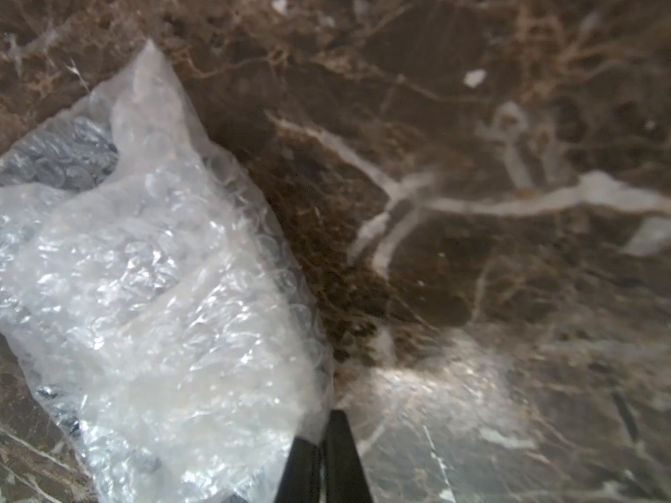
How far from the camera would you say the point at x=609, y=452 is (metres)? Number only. 0.096
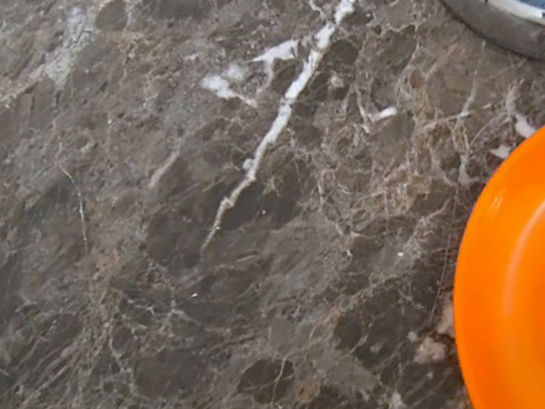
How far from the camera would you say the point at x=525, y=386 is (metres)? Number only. 0.154
